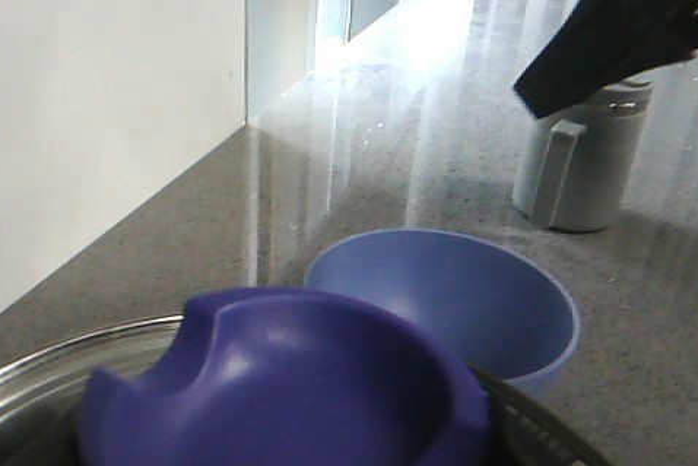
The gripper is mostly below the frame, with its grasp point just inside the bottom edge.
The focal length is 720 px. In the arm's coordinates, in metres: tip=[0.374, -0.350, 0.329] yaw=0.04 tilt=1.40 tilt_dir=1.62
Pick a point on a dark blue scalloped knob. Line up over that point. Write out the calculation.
Dark blue scalloped knob: pixel (285, 452)
Where the gripper would land: (290, 444)
Gap right in the image: about 0.000 m
Gap up in the image: about -0.011 m
Image right, in the arm's axes = (cos(yaw), sin(yaw)) = (cos(0.04), sin(0.04)) = (0.999, 0.040)
Image up, in the arm's axes = (-sin(yaw), cos(yaw)) = (-0.040, 0.999)
Move = gap right * image right + gap up * image up = 0.000 * (0.999, 0.040) + (-0.011) * (-0.040, 0.999) = (0.000, -0.011) m
New position = tip + move = (0.374, -0.350) + (0.000, -0.011) = (0.374, -0.361) m
Length of the move = sqrt(0.000^2 + (-0.011)^2) = 0.011 m
Lined up to begin with (within 0.02 m)? 0.011 < 0.02, so yes
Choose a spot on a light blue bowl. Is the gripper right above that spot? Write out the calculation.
Light blue bowl: pixel (446, 306)
Where the gripper would land: (290, 444)
Gap right in the image: about 0.102 m
Gap up in the image: about 0.293 m
Image right, in the arm's axes = (cos(yaw), sin(yaw)) = (cos(0.04), sin(0.04)) = (0.999, 0.040)
Image up, in the arm's axes = (-sin(yaw), cos(yaw)) = (-0.040, 0.999)
Move = gap right * image right + gap up * image up = 0.102 * (0.999, 0.040) + 0.293 * (-0.040, 0.999) = (0.090, 0.297) m
New position = tip + move = (0.374, -0.350) + (0.090, 0.297) = (0.464, -0.053) m
Length of the move = sqrt(0.090^2 + 0.297^2) = 0.310 m
Lined up (within 0.02 m)? 0.310 >= 0.02, so no
